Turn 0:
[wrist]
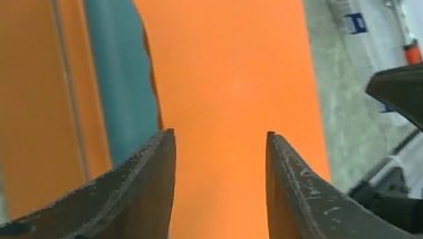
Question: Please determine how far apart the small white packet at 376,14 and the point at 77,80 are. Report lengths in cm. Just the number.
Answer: 47.7

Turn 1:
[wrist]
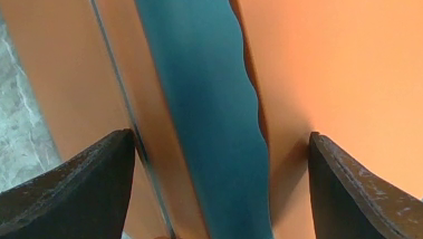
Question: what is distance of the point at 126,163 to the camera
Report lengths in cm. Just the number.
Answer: 13.6

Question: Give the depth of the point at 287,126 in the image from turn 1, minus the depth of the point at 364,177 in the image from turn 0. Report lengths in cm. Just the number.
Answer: -49.3

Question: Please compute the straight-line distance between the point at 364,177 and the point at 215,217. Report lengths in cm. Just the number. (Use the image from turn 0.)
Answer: 44.5

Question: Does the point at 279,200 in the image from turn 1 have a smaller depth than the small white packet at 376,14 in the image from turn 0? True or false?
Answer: true

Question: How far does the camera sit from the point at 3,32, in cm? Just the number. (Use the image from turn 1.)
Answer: 23.8

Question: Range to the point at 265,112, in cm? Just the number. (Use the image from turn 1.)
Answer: 13.6

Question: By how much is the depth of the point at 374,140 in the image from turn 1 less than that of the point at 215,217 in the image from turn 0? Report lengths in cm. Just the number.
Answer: 7.0

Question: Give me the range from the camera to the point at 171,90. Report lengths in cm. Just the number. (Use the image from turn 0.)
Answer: 22.4

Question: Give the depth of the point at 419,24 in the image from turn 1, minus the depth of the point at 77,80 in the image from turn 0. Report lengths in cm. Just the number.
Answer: -4.1

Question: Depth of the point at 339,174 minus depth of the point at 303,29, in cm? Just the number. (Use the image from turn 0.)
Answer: 30.2

